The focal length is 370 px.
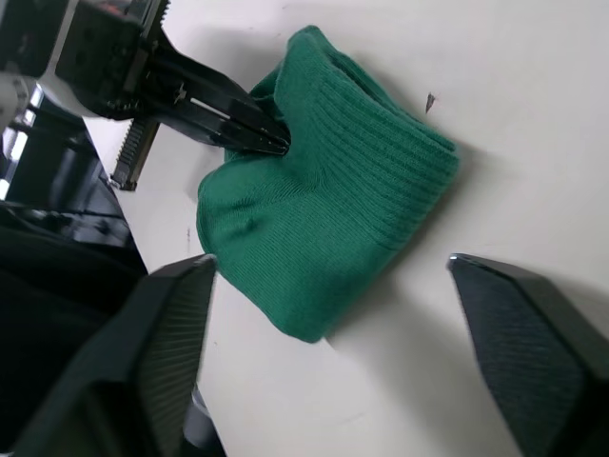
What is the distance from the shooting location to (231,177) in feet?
0.588

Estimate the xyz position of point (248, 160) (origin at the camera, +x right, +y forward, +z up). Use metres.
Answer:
(-0.027, 0.180, 0.031)

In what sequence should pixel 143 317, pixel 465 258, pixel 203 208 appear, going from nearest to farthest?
1. pixel 143 317
2. pixel 465 258
3. pixel 203 208

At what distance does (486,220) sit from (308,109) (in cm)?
7.6

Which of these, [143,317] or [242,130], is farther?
[242,130]

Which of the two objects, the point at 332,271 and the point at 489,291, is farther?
the point at 332,271

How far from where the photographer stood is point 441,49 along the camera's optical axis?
139 millimetres

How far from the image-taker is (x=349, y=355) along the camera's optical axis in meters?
0.145

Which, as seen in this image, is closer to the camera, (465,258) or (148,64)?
(465,258)

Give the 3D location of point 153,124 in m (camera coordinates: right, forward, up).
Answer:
(-0.081, 0.199, 0.054)

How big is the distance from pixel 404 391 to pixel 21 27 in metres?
0.189

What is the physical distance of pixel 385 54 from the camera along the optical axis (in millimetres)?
161

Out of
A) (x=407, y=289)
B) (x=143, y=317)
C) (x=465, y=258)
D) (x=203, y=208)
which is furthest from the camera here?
(x=203, y=208)

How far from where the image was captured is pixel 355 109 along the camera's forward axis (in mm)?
124

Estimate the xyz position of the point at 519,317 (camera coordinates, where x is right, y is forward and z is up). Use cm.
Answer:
(4.2, 7.2, -1.8)

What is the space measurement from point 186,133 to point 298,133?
0.212 feet

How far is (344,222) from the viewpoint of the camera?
5.33 inches

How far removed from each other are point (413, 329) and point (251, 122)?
0.108 metres

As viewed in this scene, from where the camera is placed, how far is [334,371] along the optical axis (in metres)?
0.149

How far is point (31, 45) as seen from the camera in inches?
5.55

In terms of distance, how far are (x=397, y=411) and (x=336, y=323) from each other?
41 mm

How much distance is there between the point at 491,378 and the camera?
0.082m
